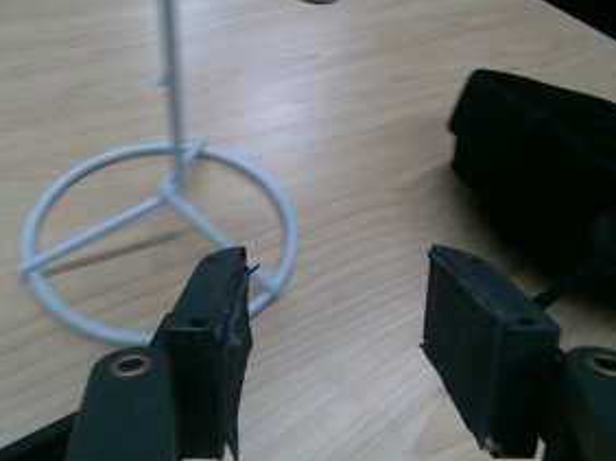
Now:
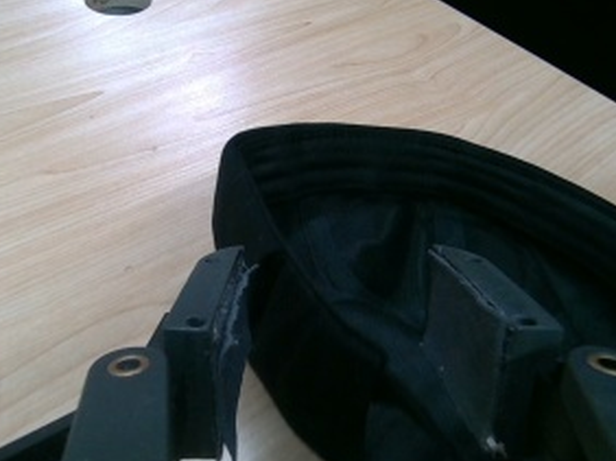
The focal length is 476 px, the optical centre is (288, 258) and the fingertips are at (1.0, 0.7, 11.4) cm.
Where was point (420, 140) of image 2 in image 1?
[580, 102]
